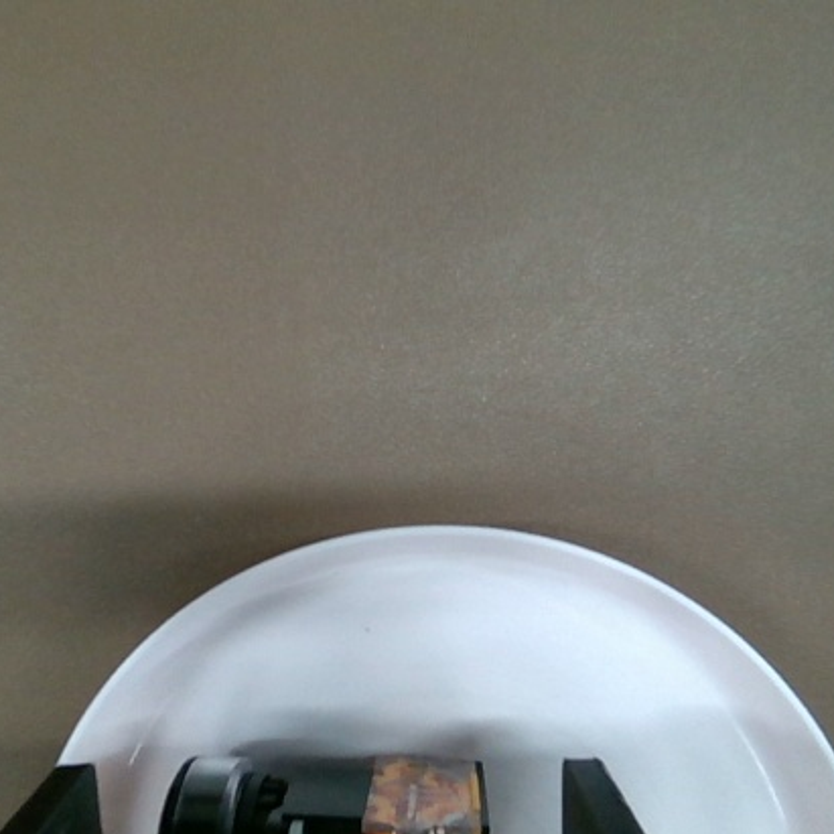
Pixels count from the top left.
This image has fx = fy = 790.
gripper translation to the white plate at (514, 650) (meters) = right 0.041, up 0.022, forward 0.015
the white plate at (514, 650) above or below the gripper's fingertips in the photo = above
